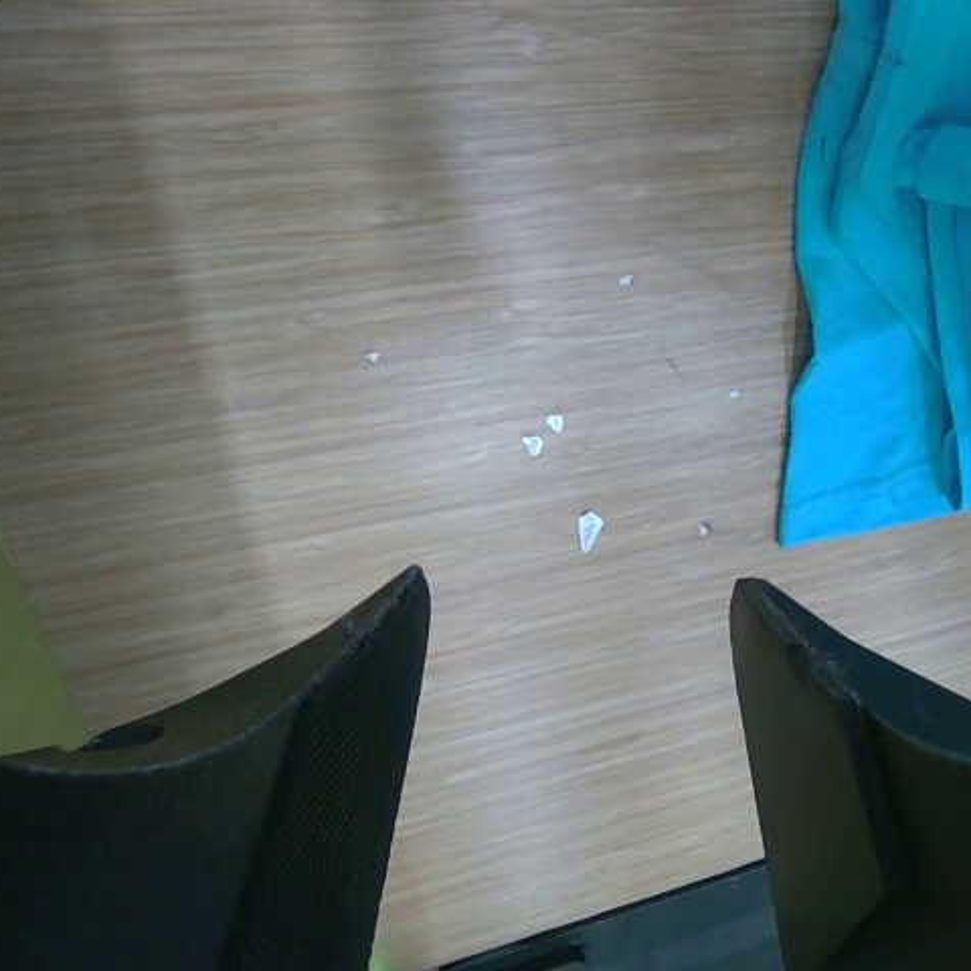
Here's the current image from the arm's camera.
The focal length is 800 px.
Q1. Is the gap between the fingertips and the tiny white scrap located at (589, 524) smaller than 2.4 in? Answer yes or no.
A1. no

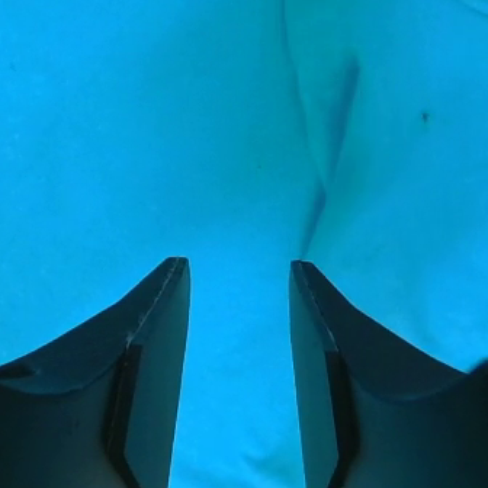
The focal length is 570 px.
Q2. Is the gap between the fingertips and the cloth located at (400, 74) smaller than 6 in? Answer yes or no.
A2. yes

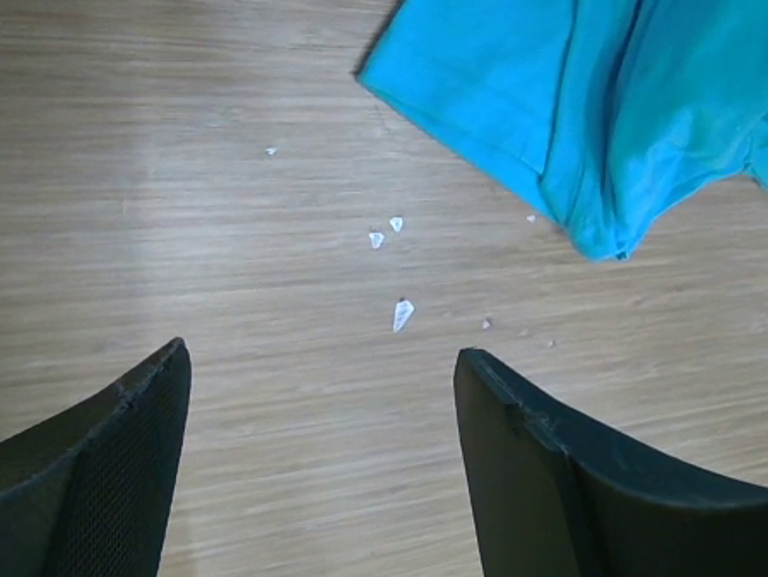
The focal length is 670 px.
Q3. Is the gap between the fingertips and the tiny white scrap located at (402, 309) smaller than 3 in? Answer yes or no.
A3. no

